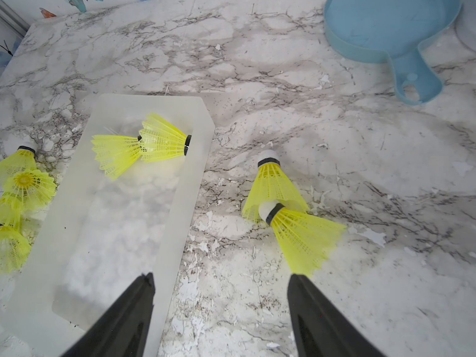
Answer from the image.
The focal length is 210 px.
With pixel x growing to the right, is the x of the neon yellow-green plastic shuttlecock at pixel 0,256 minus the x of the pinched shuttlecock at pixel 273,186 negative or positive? negative
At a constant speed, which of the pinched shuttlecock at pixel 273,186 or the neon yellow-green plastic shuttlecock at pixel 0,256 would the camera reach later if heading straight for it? the neon yellow-green plastic shuttlecock
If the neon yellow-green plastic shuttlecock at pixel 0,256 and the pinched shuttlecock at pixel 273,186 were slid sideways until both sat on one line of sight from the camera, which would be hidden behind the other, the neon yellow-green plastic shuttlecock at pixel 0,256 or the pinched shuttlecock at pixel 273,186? the neon yellow-green plastic shuttlecock
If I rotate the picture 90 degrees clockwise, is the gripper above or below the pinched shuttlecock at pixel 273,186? above
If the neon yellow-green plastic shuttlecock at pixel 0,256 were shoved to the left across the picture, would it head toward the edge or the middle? the edge
